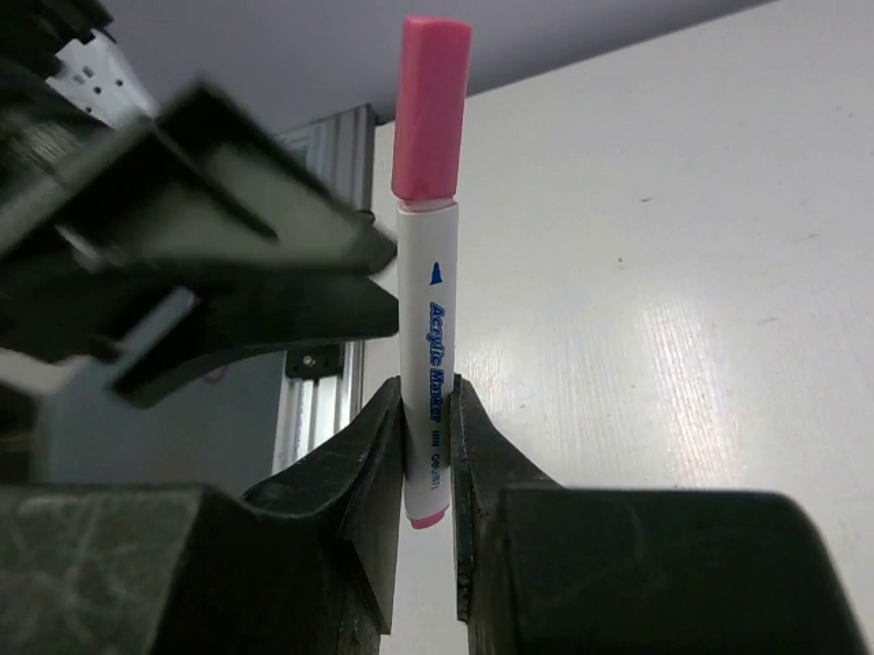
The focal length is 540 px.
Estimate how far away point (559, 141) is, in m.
0.609
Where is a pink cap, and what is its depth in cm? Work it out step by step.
Position in the image: (434, 57)
Endpoints: (398, 107), (462, 112)
Span in pixels = √((462 − 398)² + (112 − 107)²) = 64 px
Real span ≈ 1.1 cm
Depth = focal length × real span / span in pixels = 540 × 1.1 / 64 = 9.3 cm
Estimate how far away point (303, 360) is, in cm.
58.5
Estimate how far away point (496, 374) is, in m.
0.517
